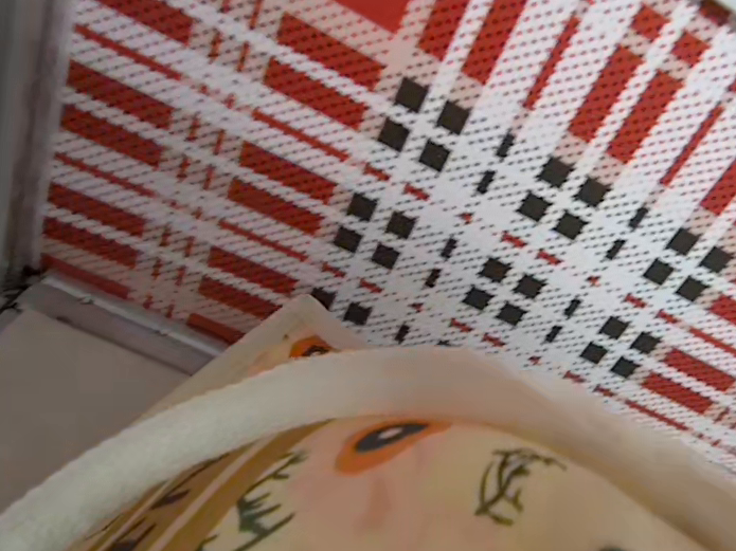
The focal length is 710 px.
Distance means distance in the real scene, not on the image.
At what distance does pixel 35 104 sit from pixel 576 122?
1.151 feet

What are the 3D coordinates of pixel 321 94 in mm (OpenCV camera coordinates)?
(-25, -116, 510)

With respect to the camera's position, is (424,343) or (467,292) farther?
(424,343)

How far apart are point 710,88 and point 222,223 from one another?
0.38 metres

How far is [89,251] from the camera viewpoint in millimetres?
652

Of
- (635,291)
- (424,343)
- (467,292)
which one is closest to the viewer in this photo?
(635,291)

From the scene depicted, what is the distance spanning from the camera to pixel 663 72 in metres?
0.42

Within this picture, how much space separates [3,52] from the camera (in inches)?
20.05

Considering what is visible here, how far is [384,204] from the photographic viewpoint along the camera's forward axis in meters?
0.55

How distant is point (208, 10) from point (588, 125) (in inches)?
9.86

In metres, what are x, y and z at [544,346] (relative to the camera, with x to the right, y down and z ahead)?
(0.152, 0.057, 0.597)

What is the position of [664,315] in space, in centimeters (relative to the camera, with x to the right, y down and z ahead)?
(23.8, 3.2, 54.1)

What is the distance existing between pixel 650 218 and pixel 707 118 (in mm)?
87

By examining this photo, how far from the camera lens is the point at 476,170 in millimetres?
510

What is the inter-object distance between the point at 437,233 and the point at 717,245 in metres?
0.21

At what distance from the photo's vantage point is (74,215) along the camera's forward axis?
2.072 feet

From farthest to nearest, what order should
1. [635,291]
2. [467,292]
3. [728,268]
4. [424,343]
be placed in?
[424,343], [467,292], [635,291], [728,268]

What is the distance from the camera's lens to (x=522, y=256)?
0.55 metres

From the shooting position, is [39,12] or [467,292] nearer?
[39,12]

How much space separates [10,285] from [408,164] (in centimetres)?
31.8

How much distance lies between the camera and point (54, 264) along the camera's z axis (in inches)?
26.34

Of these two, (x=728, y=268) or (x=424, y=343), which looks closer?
(x=728, y=268)

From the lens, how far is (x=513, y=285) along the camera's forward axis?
0.57m
